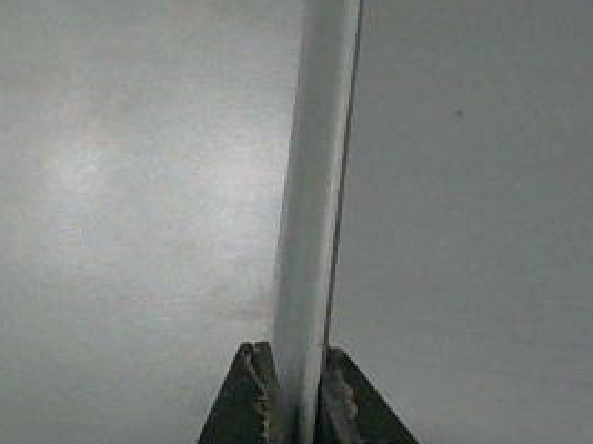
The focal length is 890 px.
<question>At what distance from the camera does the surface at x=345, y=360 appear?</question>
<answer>4 in.</answer>
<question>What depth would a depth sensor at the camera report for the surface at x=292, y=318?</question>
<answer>4 in.</answer>
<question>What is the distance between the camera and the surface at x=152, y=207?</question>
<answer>5 in.</answer>
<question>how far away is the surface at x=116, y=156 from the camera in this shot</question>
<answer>5 in.</answer>
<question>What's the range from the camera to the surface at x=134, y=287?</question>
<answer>4 in.</answer>
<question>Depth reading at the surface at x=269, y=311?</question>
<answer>4 in.</answer>
